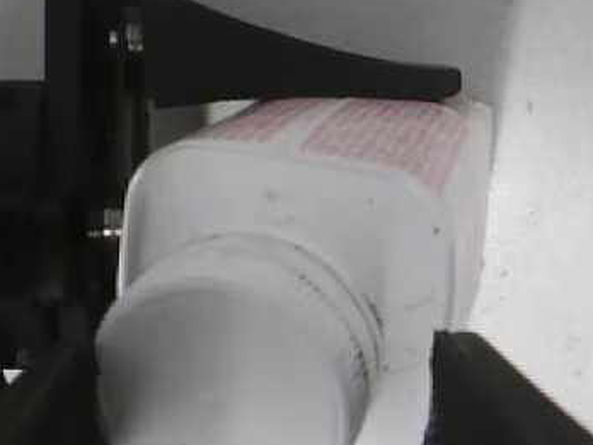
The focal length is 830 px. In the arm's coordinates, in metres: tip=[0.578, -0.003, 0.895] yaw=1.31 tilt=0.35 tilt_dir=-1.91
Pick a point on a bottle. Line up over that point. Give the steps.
Bottle: pixel (304, 239)
Where the gripper would land: (264, 396)
Offset right in the image ≈ 0.003 m
Offset up in the image ≈ 0.021 m
Image right, in the arm's axes = (cos(yaw), sin(yaw)) = (cos(1.31), sin(1.31)) = (0.258, 0.966)
Image up, in the arm's axes = (-sin(yaw), cos(yaw)) = (-0.966, 0.258)
Move = offset right · image right + offset up · image up = 0.003 · (0.258, 0.966) + 0.021 · (-0.966, 0.258) = (-0.020, 0.008) m
Goal = tip + move = (0.578, -0.003) + (-0.020, 0.008) = (0.558, 0.005) m
Length of the move = √((-0.020)² + 0.008²) = 0.022 m
Lined up before the move (within 0.02 m)? 0.022 ≥ 0.02, so no
